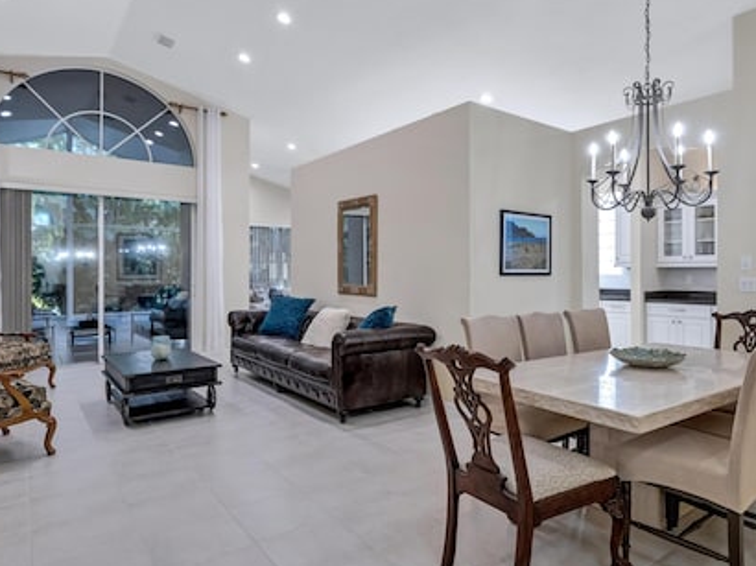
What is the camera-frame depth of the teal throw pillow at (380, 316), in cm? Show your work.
Opposite edges: (359, 323), (394, 322)
Physical span across the line of sight ~ 31.4 cm
Span in pixels = sqrt((394 - 359)**2 + (323 - 322)**2) = 35 px
Focal length ~ 530 px
Depth = focal length * physical span / span in pixels = 530 * 31.4 / 35 = 475.5 cm
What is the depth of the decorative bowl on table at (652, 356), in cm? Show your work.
Opposite edges: (610, 353), (685, 358)
Physical span across the line of sight ~ 37.6 cm
Span in pixels = sqrt((685 - 610)**2 + (358 - 353)**2) = 75 px
Depth = focal length * physical span / span in pixels = 530 * 37.6 / 75 = 265.7 cm
